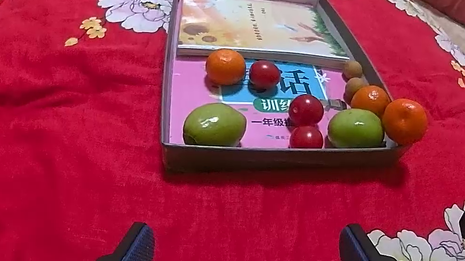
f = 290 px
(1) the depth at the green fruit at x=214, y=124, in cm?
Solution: 20.8 centimetres.
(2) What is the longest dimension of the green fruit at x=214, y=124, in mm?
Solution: 48 millimetres.
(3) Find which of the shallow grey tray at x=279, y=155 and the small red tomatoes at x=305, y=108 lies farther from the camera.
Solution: The small red tomatoes.
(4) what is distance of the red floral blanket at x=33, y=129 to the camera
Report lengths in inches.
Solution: 8.4 inches.
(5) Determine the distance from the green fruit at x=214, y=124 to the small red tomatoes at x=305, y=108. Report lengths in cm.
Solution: 9.0 centimetres.
